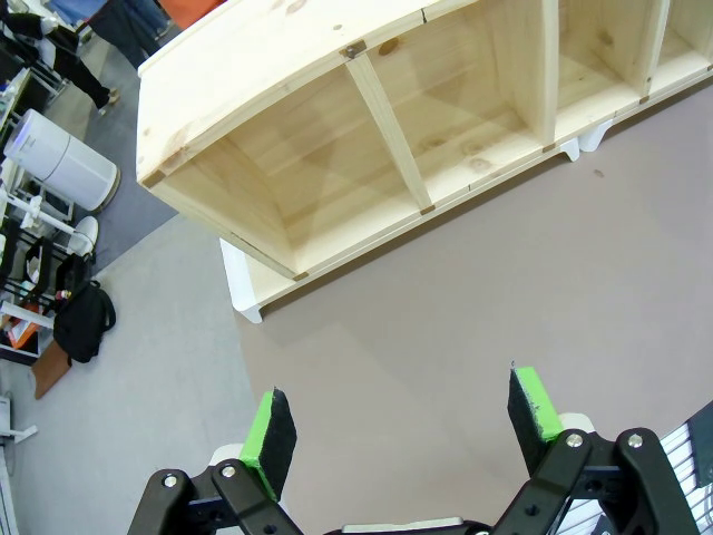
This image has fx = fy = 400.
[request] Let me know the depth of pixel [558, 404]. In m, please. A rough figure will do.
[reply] Approx. 0.43 metres.
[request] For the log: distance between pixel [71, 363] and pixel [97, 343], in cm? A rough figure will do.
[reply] Approx. 38 centimetres.
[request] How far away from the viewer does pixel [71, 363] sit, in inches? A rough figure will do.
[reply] Approx. 82 inches.
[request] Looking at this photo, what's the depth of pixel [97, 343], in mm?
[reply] Approx. 1966 millimetres.
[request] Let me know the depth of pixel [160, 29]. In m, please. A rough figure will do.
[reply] Approx. 2.77 metres.
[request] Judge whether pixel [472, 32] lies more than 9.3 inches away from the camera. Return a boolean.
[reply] True
